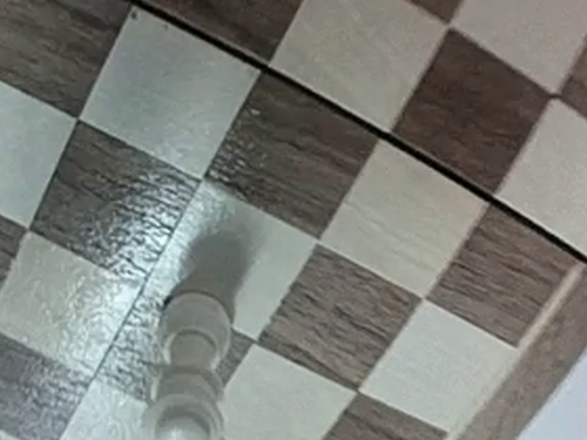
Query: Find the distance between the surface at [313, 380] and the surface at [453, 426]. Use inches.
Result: roughly 1.7 inches
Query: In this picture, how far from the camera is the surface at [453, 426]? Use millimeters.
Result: roughly 188 millimeters
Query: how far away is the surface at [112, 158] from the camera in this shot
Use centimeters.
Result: roughly 15.7 centimeters
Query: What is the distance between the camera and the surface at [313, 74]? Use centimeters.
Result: roughly 15.4 centimeters
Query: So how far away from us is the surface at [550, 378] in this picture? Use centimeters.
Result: roughly 18.6 centimeters
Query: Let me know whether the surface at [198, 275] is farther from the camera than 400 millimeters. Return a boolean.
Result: false
